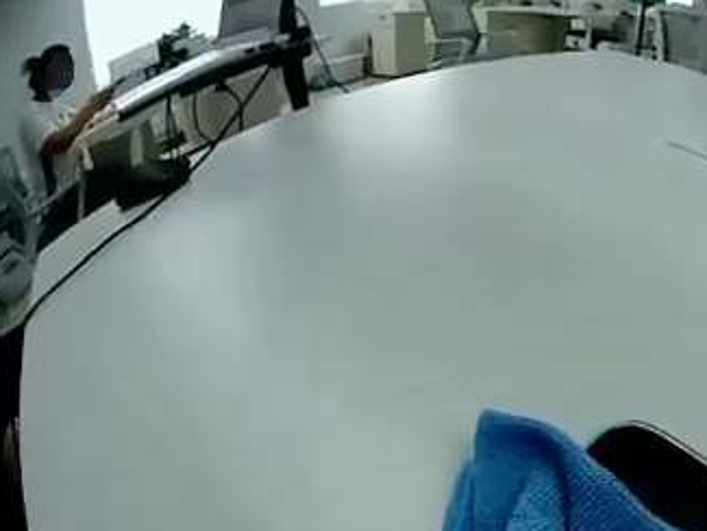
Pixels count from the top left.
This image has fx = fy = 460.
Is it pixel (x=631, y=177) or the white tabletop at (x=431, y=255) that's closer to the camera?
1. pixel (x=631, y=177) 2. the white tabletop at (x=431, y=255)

2

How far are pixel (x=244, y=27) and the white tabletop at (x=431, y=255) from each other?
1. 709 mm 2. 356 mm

1

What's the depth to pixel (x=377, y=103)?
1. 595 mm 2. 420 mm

1

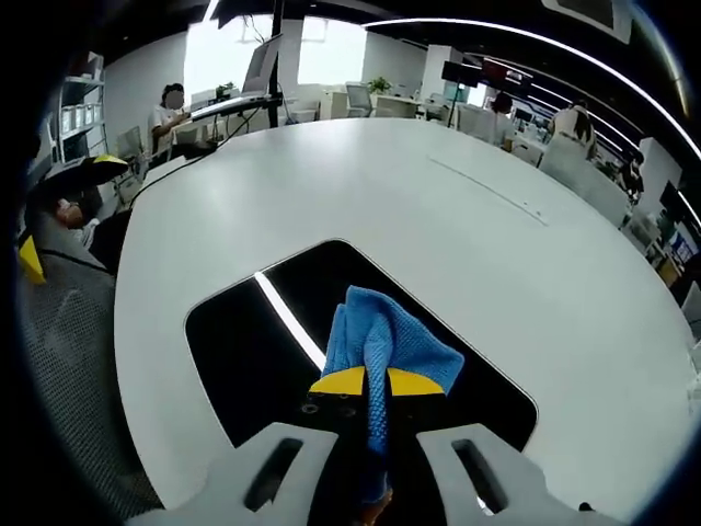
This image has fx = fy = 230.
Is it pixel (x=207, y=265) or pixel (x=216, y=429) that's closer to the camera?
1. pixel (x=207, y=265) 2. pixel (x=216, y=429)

2

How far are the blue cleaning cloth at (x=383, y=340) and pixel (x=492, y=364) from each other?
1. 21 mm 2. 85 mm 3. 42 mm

2

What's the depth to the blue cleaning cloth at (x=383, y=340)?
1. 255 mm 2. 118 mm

2

